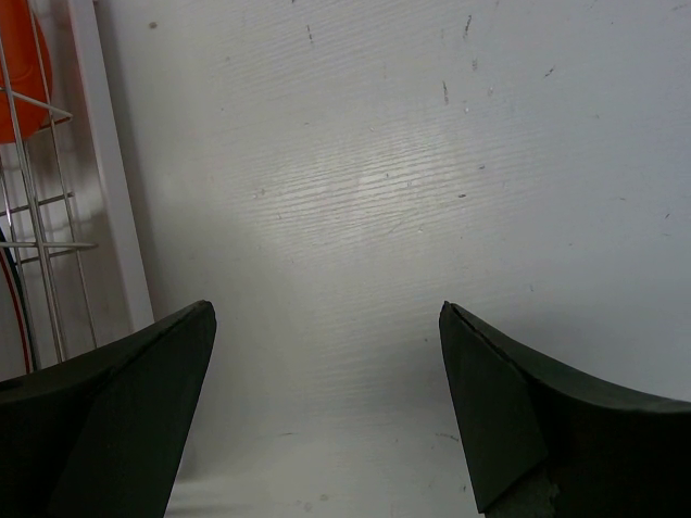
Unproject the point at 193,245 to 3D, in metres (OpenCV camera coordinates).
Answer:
(-0.115, -0.010, 0.323)

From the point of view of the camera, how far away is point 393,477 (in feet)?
0.963

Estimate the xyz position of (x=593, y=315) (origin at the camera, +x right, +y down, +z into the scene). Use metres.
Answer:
(0.155, 0.035, 0.263)

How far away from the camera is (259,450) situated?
1.035 ft

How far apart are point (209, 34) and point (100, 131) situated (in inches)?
4.22

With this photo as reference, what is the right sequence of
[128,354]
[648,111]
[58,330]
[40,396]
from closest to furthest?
[40,396] < [128,354] < [648,111] < [58,330]

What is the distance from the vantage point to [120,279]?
0.293m

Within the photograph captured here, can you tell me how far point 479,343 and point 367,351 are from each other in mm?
193

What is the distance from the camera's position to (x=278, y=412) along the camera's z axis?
311 mm

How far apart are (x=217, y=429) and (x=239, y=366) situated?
0.054 meters

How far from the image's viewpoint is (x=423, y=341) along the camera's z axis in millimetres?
287

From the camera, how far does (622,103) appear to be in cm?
25.7

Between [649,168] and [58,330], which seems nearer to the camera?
[649,168]

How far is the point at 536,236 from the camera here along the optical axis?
0.884ft

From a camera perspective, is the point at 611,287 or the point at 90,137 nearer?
the point at 611,287

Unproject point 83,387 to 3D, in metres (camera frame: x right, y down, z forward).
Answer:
(-0.047, 0.023, 0.075)

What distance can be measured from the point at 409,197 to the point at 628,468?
24.1cm

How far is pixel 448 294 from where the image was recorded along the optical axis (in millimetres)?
282

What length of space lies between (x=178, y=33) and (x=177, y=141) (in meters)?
0.082

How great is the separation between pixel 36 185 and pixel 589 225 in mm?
408

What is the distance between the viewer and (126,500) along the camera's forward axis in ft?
0.295

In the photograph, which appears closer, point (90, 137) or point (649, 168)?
point (649, 168)

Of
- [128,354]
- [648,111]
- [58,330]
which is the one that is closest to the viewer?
[128,354]
